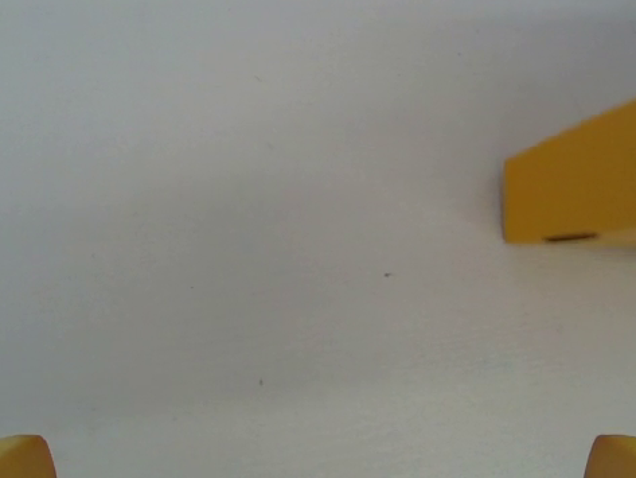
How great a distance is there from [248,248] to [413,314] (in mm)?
79

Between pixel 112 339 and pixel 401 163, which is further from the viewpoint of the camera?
pixel 401 163

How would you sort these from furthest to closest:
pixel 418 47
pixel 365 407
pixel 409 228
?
pixel 418 47 → pixel 409 228 → pixel 365 407

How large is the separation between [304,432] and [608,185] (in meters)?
0.15

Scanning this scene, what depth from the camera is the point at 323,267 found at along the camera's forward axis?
0.774ft

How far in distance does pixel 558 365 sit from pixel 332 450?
0.11 m

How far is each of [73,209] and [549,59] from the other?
24.7 cm

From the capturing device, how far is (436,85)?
0.881ft

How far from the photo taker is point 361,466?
0.695ft

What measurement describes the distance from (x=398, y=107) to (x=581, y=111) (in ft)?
0.31

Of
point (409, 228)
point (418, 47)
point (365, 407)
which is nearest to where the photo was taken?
point (365, 407)

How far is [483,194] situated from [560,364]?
0.278ft

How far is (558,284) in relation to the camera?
0.24 m

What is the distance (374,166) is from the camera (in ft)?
0.83

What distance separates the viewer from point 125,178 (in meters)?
0.24

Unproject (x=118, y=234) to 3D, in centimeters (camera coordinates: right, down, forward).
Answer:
(-8.8, -0.2, 23.3)

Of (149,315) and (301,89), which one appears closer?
(149,315)

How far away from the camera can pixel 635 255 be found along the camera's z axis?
0.820ft

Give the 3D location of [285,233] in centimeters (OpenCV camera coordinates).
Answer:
(-1.5, -0.2, 23.9)

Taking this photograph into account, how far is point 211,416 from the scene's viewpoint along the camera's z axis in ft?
0.70

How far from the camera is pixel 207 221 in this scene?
238 millimetres

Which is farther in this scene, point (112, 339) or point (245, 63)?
point (245, 63)

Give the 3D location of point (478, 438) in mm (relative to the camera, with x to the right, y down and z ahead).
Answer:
(68, 84, 219)
